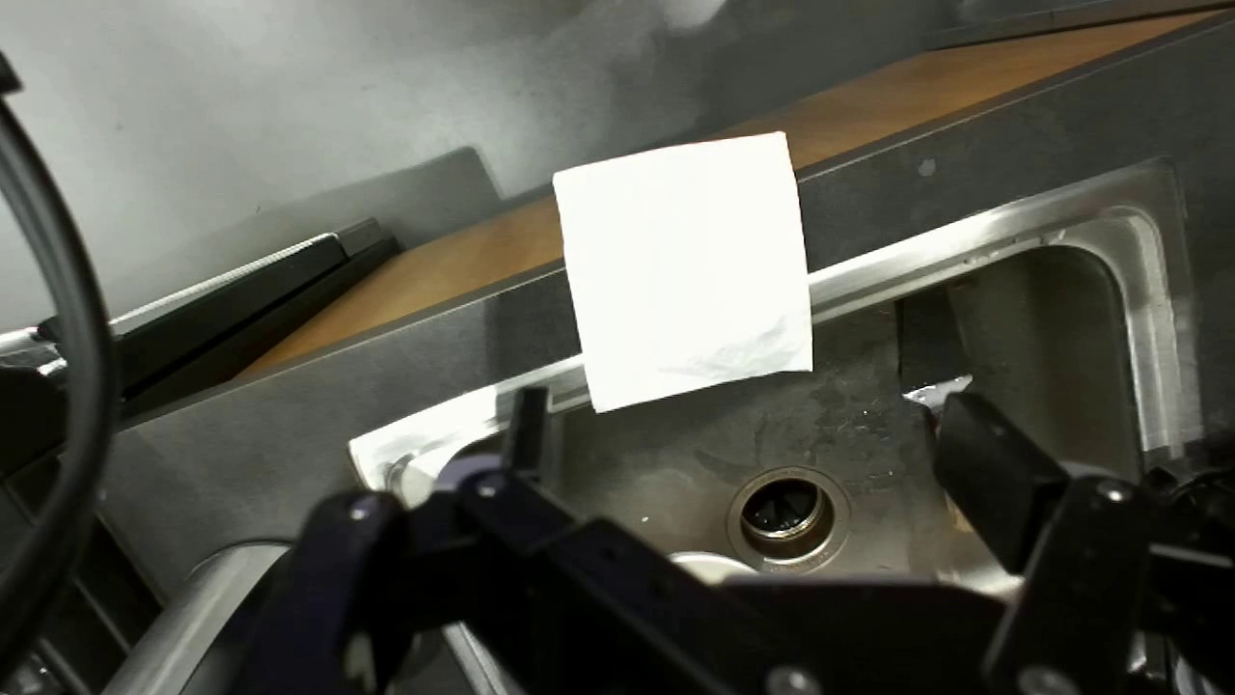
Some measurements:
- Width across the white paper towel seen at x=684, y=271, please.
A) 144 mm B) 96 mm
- A
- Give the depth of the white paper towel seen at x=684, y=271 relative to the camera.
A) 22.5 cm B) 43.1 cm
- B
